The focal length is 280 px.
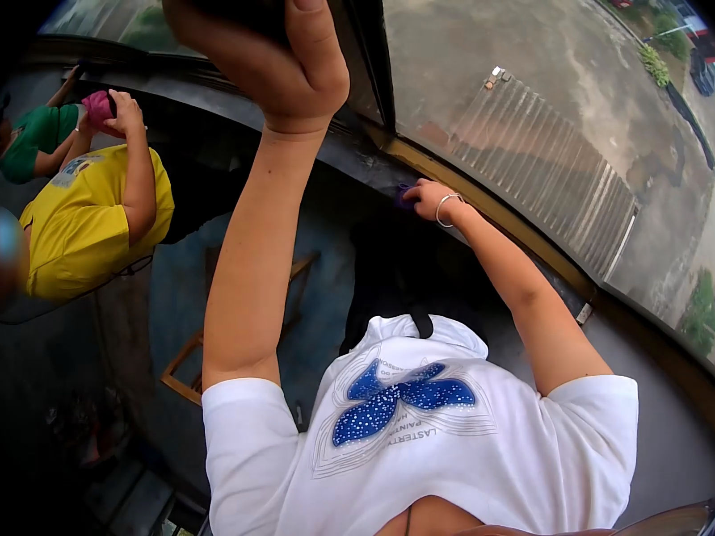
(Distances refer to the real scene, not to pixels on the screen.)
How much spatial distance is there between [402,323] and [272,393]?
1.053ft

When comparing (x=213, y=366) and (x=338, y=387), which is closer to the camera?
(x=213, y=366)

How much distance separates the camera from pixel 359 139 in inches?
22.44

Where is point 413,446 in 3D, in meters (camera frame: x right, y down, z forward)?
(0.044, 0.145, 0.186)

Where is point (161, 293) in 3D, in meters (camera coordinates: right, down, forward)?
(-1.473, 0.165, 1.675)

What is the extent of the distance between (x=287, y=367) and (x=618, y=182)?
21.723ft

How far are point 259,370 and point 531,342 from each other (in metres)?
0.301

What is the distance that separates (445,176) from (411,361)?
0.389 metres

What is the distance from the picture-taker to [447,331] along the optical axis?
1.543ft

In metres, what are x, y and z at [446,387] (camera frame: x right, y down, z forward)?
(0.084, 0.114, 0.236)

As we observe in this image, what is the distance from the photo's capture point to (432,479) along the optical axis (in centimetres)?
15.7

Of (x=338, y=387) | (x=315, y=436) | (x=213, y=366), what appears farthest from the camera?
(x=338, y=387)

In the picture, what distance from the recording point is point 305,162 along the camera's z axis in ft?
0.594

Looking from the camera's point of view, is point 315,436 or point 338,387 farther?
point 338,387

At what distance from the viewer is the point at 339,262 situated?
1.453 meters

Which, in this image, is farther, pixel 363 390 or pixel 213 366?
pixel 363 390

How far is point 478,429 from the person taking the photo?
179 mm

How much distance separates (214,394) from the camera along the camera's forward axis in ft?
0.621

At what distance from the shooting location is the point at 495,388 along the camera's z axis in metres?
0.225

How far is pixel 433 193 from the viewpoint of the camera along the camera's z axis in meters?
0.473

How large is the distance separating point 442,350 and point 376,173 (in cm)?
39.7

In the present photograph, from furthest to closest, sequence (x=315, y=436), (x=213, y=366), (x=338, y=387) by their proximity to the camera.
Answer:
(x=338, y=387)
(x=315, y=436)
(x=213, y=366)

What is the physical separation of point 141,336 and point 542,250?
2703mm
